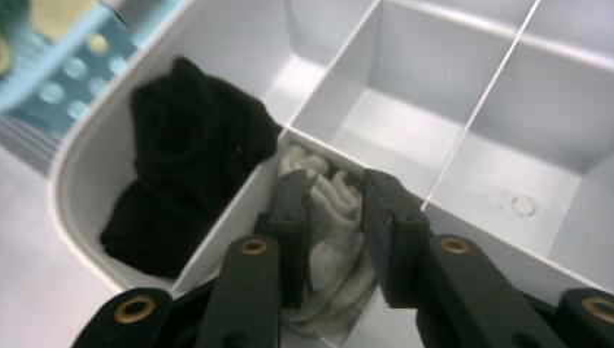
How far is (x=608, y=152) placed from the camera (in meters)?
0.145

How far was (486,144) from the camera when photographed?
170mm

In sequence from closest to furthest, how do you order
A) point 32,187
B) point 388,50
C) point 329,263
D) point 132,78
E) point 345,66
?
point 329,263 → point 132,78 → point 345,66 → point 388,50 → point 32,187

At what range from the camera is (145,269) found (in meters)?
0.112

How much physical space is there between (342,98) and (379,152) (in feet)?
0.120

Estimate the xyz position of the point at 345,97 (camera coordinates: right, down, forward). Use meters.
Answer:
(0.021, -0.041, 0.169)

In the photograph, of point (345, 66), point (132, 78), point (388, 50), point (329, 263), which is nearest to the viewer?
point (329, 263)

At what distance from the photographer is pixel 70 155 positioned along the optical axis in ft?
0.384

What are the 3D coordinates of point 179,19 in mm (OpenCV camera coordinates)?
(-53, -64, 131)

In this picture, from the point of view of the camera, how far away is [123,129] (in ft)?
0.428

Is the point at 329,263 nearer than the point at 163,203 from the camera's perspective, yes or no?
Yes

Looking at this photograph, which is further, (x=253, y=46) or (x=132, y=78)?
(x=253, y=46)

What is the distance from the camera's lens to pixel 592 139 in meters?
0.145

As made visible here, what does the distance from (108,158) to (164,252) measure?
47 millimetres

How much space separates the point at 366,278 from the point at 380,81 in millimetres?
122

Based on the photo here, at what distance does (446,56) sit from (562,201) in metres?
0.091

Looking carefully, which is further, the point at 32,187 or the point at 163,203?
the point at 32,187

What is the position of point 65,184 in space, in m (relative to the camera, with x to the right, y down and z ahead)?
(-0.088, 0.004, 0.115)

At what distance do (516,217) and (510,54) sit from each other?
77 millimetres

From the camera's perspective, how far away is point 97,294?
0.575 feet

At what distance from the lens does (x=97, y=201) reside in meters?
0.127

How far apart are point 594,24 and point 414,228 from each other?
0.190m

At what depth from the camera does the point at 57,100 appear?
0.143m
